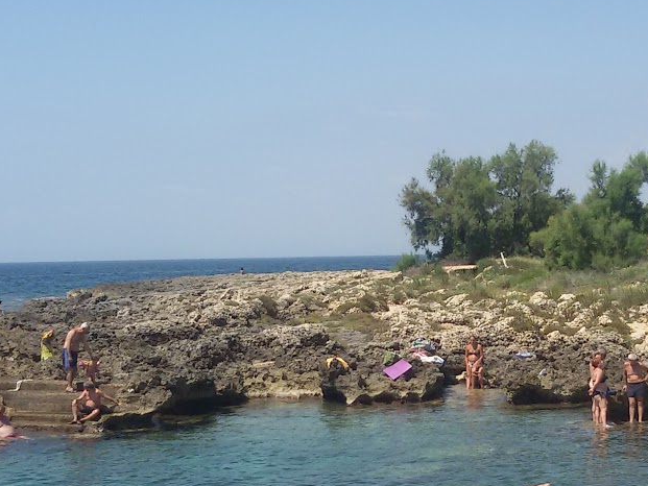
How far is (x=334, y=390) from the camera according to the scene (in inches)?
984

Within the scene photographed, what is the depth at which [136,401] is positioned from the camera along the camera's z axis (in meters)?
23.1

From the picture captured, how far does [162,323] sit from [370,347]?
11.2 meters

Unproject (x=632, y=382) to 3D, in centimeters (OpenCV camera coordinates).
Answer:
(633, 286, 2057)

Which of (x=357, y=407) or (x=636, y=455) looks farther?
(x=357, y=407)

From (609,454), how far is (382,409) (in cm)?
737

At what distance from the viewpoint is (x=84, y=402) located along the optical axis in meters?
22.3

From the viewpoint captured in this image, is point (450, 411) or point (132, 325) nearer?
point (450, 411)

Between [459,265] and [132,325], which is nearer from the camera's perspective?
[132,325]

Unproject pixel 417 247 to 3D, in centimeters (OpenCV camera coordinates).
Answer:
(696, 36, 7578)

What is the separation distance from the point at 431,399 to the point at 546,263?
103ft

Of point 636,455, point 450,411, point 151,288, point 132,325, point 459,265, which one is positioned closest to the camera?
point 636,455

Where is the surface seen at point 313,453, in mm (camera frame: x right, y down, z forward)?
(-167, 3885, 19183)

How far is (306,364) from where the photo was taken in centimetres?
2711

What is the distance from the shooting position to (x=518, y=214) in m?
66.8

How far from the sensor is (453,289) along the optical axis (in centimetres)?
4857

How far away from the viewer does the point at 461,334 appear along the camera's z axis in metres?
31.6

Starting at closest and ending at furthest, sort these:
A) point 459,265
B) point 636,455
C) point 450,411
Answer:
point 636,455 → point 450,411 → point 459,265

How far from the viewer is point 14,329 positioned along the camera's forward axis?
38.0m

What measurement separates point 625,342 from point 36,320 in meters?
27.7

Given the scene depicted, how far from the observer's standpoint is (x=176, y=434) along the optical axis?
21.9m

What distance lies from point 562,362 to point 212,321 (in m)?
16.3

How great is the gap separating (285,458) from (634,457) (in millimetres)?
6216
